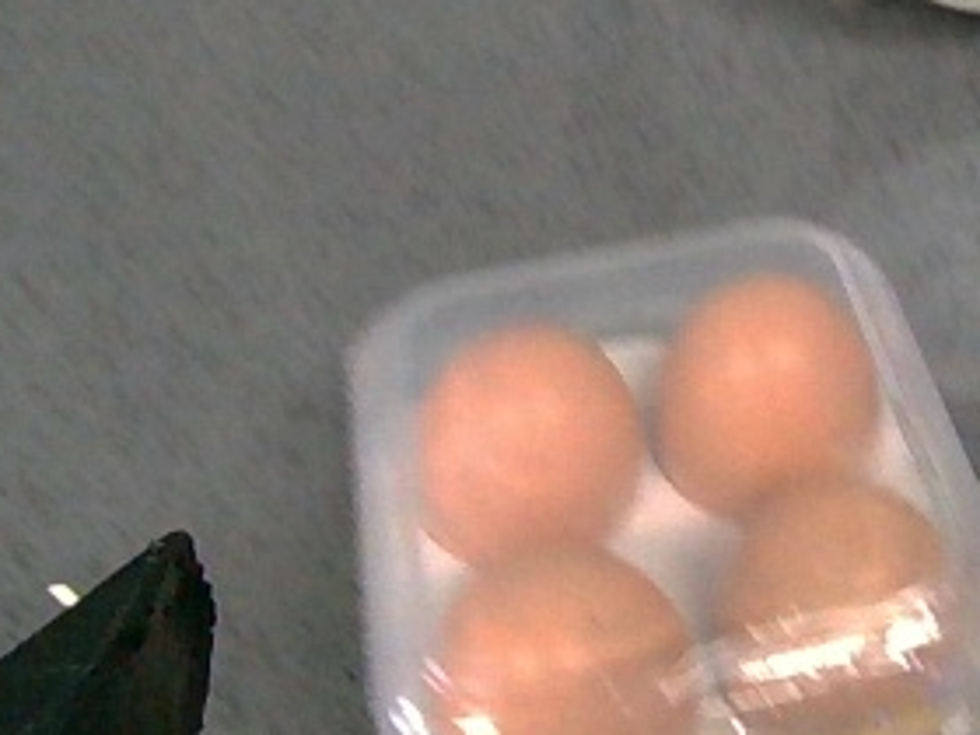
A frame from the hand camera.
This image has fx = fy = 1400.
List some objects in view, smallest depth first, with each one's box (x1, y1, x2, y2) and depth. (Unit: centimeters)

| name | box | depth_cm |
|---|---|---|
| brown egg | [718, 480, 945, 732] | 20.7 |
| brown egg | [420, 326, 644, 564] | 22.5 |
| brown egg | [658, 276, 878, 514] | 23.5 |

